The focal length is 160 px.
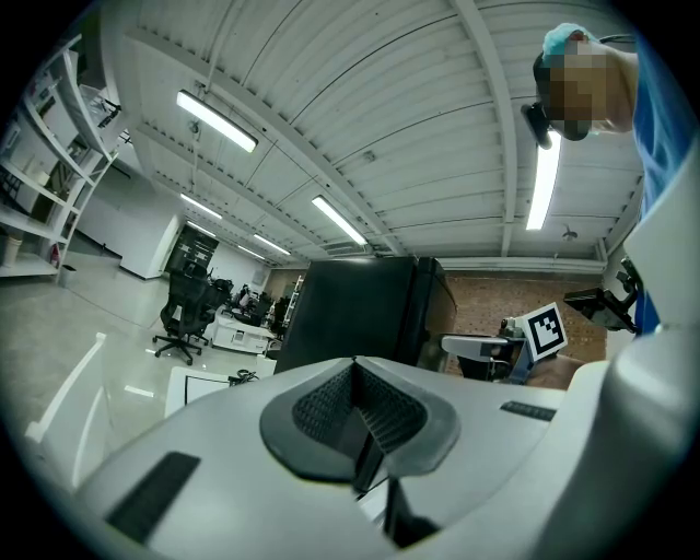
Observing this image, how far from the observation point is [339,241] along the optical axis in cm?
396.3

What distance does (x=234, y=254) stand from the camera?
444.9 centimetres

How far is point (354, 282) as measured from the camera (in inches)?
14.20

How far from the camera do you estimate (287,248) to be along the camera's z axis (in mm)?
4605

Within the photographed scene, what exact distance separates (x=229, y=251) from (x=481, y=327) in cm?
648.2

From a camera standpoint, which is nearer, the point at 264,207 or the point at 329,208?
the point at 329,208

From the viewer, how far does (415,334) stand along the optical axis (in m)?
0.25

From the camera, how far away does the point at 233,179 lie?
8.363 ft

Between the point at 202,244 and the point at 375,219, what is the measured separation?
208.33 inches

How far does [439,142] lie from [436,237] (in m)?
1.75

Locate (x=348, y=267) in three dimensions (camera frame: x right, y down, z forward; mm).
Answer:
(-8, -27, 390)

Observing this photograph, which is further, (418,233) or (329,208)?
(418,233)

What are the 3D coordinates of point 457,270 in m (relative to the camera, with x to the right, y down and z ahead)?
(2.040, -0.158, 2.871)

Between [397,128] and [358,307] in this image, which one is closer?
[358,307]

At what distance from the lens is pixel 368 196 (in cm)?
235.5

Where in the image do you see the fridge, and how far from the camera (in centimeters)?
(360,313), 32.4 centimeters

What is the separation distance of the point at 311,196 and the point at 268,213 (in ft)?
4.09

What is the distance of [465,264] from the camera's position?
2584 mm
